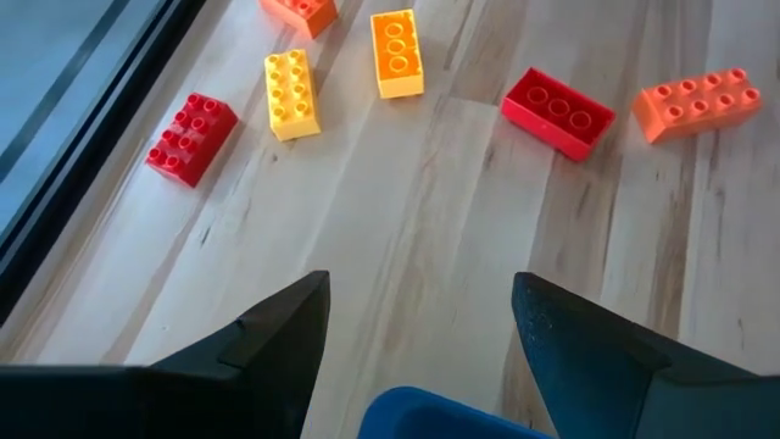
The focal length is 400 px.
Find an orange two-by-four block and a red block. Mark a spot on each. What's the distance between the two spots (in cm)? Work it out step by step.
Orange two-by-four block: pixel (691, 105), depth: about 24.4 cm
Red block: pixel (553, 111), depth: about 25.7 cm
Offset across the image: about 8.1 cm
Depth offset = 25.7 - 24.4 = 1.3 cm
Distance = sqrt(offset across the image^2 + depth offset^2) = sqrt(8.1^2 + 1.3^2) = 8.2 cm
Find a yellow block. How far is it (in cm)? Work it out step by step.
Position in the image: (294, 121)
Opposite edges: (268, 98), (314, 91)
Span in the image = sqrt((314 - 268)^2 + (98 - 91)^2) = 47 px
True span: about 3.3 cm
Depth = focal length * true span / span in the image = 400 * 3.3 / 47 = 28.1 cm
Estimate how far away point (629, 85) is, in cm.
27.7
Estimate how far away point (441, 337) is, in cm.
23.1
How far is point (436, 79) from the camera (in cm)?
29.5
